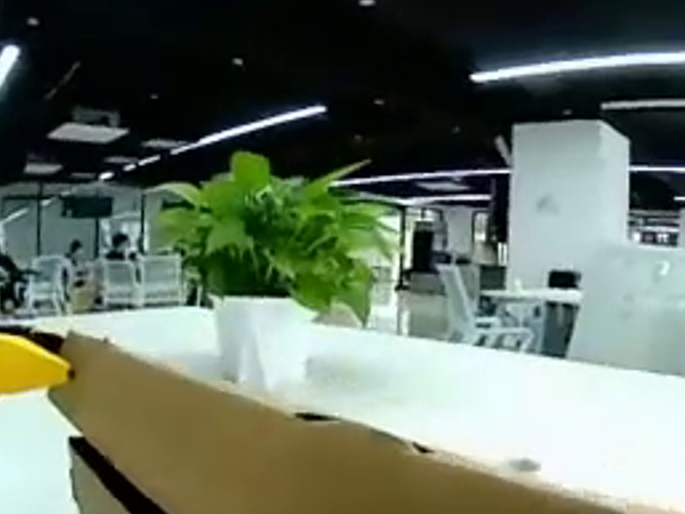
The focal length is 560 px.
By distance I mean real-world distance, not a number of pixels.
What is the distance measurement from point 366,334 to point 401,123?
4389mm

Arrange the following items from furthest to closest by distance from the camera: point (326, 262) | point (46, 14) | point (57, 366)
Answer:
point (46, 14) → point (326, 262) → point (57, 366)

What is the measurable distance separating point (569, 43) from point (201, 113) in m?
3.49

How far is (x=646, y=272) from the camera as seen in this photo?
1.01 m

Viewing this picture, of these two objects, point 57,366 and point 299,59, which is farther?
point 299,59

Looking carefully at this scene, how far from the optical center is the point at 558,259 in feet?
17.38

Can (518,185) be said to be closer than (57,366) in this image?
No

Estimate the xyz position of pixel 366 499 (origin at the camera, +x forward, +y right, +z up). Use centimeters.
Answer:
(7.9, 0.3, -3.6)

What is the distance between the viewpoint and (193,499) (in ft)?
0.37

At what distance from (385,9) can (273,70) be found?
1371 millimetres

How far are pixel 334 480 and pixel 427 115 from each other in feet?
18.07

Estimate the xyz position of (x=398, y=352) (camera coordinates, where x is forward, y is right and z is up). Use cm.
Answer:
(107.7, 10.9, -18.6)

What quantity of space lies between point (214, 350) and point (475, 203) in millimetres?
4744

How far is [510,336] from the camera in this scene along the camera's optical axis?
3.06 meters

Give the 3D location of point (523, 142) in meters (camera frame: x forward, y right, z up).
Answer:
(5.506, 1.826, 1.219)

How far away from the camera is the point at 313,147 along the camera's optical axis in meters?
5.66

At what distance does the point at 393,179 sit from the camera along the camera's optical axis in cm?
562.7

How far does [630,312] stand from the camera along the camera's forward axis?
1.00 metres

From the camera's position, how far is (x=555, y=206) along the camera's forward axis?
17.537 feet

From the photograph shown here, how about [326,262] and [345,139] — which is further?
[345,139]

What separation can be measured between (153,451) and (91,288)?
18.941 feet

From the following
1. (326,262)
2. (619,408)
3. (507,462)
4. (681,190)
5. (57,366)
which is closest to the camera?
(57,366)

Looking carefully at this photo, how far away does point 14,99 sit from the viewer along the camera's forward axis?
4385 mm
